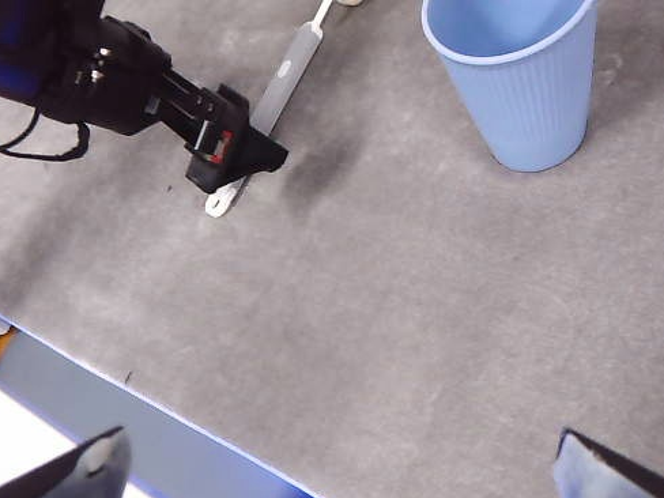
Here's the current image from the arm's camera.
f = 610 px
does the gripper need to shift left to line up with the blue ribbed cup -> no
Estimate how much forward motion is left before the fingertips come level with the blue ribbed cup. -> 17.6 cm
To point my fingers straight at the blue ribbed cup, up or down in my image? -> up
